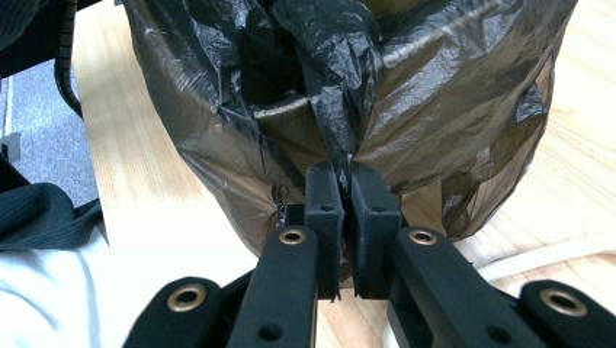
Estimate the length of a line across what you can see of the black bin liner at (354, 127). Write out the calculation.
Physical size ≈ 16.4 cm
Edge pixels: (166, 127), (544, 127)
Size in the image = 544 - 166 = 378 px
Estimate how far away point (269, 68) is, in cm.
10.4
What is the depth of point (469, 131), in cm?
11.9
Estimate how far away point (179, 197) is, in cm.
25.3
